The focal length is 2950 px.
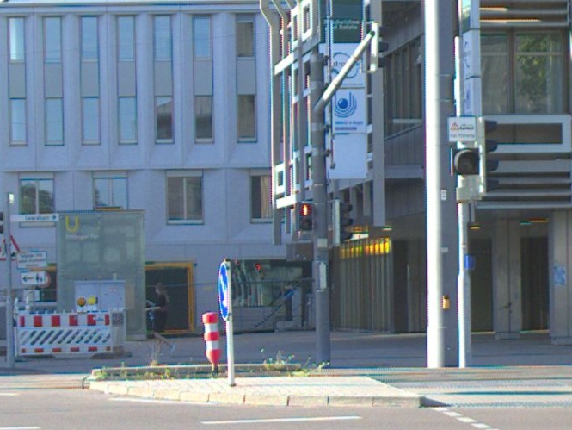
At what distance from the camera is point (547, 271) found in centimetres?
7462

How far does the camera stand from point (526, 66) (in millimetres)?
72469

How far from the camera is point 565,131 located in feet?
219

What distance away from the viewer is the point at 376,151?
6696 centimetres

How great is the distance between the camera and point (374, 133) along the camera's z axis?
67.0 m
